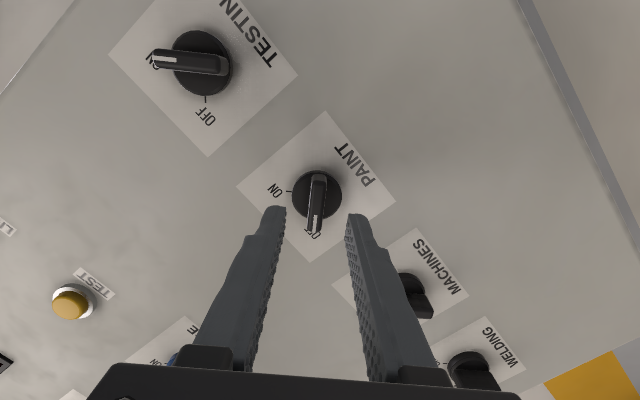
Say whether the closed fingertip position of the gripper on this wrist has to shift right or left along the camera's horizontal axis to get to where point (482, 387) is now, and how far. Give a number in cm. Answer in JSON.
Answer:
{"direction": "right", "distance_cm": 14.0}

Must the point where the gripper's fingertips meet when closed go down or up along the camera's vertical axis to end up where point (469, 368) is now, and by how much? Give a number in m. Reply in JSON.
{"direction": "down", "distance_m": 0.139}

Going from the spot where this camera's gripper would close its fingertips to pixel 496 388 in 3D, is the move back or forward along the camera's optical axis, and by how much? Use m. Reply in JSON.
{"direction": "forward", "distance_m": 0.080}

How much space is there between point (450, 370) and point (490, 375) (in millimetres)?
33

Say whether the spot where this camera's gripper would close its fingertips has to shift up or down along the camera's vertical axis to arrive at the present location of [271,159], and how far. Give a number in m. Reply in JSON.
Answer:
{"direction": "up", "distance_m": 0.041}

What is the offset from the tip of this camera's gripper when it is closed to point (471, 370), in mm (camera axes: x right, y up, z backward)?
(139, -140, -94)

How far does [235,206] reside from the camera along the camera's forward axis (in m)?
0.215

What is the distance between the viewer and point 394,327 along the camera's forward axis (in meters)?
0.085

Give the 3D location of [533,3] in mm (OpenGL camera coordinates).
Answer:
(205, 189, -280)

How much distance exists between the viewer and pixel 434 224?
8.70 inches

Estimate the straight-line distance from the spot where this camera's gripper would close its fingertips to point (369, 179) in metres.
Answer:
0.061

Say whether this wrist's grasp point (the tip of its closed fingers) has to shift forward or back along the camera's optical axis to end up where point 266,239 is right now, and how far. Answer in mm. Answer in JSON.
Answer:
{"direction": "back", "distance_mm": 43}

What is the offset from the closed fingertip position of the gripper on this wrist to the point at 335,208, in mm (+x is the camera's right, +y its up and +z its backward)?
(13, 7, -38)

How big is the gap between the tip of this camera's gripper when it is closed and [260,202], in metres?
0.063

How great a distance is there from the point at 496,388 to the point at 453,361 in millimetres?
36

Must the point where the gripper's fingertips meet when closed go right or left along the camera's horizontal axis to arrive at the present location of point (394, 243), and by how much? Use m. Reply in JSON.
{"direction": "right", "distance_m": 0.060}

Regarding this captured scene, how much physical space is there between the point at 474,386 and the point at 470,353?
2.6 cm

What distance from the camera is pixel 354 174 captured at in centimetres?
20.6

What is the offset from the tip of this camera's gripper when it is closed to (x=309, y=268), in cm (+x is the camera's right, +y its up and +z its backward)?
(-0.6, -4.2, -6.7)

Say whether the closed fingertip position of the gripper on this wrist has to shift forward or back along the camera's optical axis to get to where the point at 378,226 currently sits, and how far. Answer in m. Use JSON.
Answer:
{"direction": "forward", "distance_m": 0.054}
